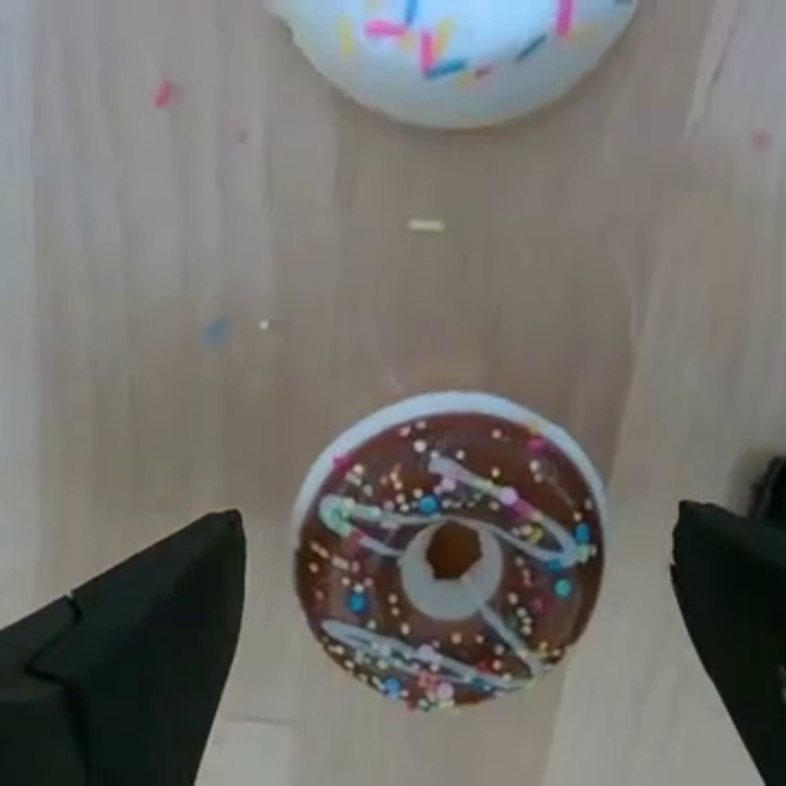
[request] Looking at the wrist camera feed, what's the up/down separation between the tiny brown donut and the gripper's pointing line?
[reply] 3 mm down
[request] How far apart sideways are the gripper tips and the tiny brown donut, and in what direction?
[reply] 1 mm left
